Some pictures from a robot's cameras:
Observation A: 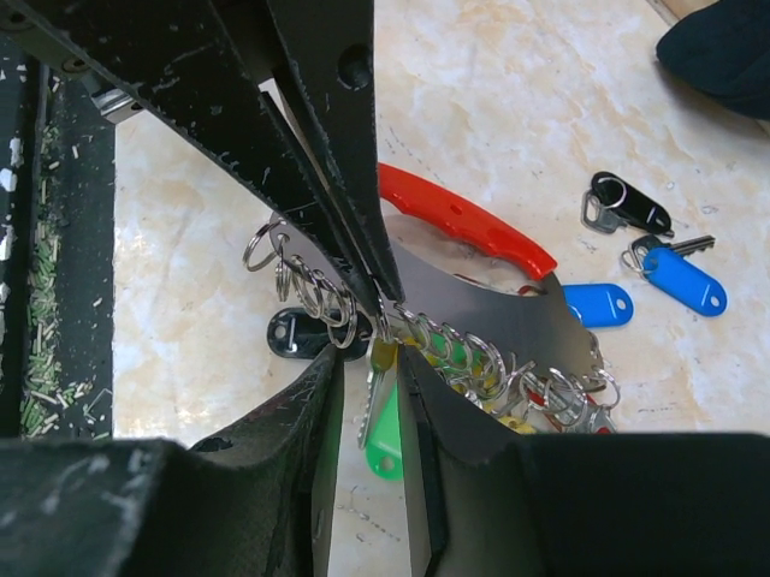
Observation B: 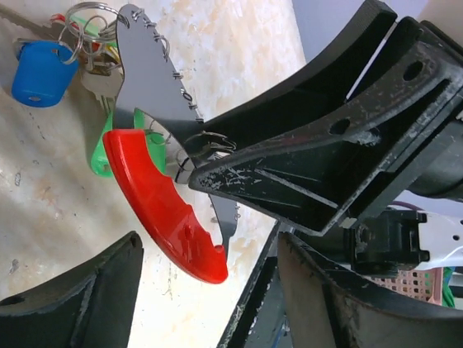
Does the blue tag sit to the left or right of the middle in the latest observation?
Left
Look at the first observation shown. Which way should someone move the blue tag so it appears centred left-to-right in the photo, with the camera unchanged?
Left
